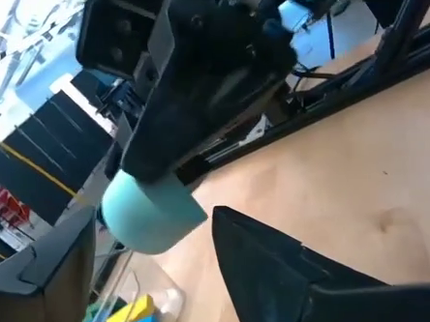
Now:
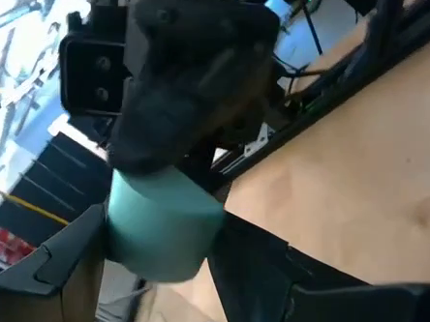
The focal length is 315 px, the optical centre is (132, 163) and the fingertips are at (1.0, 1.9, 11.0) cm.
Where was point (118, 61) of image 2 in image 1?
[140, 32]
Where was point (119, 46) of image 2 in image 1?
[145, 17]
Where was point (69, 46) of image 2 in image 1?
[94, 6]
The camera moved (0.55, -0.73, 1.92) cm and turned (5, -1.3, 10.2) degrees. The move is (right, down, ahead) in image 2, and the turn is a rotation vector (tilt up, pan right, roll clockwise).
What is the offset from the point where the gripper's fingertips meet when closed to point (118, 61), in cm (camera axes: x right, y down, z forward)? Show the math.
Match in image 1: (140, 32)
Lens distortion: small
Without the rotation = (140, 32) rotated by (-5, 1.3, -10.2) degrees = (127, 63)
Shift in x = 127 - 118 = 9 px, too small to triangulate
Depth by eye ≈ 17.9 cm
Right of the camera = (x - centre x) × depth / focal length = (118 - 132) × 17.9 / 315 = -0.8 cm
Down from the camera = (y - centre y) × depth / focal length = (61 - 163) × 17.9 / 315 = -5.8 cm
From the fingertips = (right, down, depth) - fingertips = (-0.8, -5.8, 17.9) - (1.0, 1.9, 11.0) = (-1.8, -7.7, 6.9) cm
Would closing now pinch that exact spot? no
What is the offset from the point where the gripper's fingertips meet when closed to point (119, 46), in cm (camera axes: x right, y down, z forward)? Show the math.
Match in image 1: (145, 17)
Lens distortion: small
Without the rotation = (145, 17) rotated by (-5, 1.3, -10.2) degrees = (129, 48)
Shift in x = 129 - 119 = 10 px
Pixels from centre = 129 - 132 = -3 px
Depth = (focal length × move right - pixels from centre × move ahead) / shift = (315 × 0.55 - (-3) × 1.92) / 10 = (173.25 - (-5.76)) / 10 = 179.01 / 10 = 17.9 cm
Right of the camera = (x - centre x) × depth / focal length = (119 - 132) × 17.9 / 315 = -0.7 cm
Down from the camera = (y - centre y) × depth / focal length = (46 - 163) × 17.9 / 315 = -6.6 cm
From the fingertips = (right, down, depth) - fingertips = (-0.7, -6.6, 17.9) - (1.0, 1.9, 11.0) = (-1.7, -8.5, 6.9) cm
Would closing now pinch that exact spot? no
